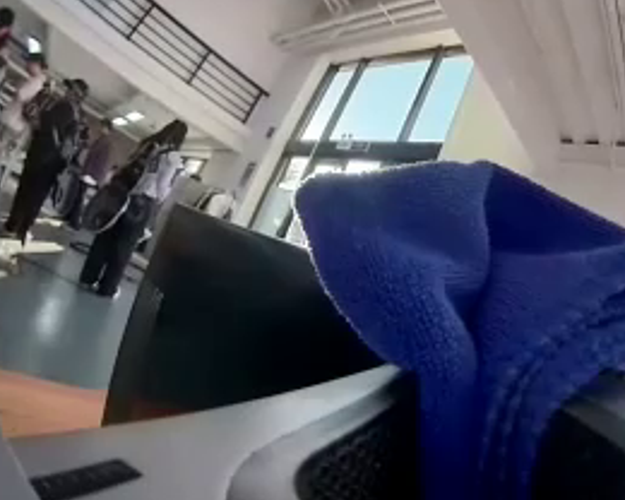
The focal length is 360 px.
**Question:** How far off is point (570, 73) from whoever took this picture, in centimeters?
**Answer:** That's 176.2 cm.

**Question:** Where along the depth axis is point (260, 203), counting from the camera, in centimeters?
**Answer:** About 670.2 cm from the camera.

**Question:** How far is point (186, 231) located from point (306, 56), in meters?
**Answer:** 7.534 m

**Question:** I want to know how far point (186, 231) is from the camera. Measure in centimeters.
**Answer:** Point (186, 231) sits about 33.3 cm away.

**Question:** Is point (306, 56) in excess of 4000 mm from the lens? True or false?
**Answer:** true

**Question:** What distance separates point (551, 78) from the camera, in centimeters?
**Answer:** Roughly 191.1 cm.

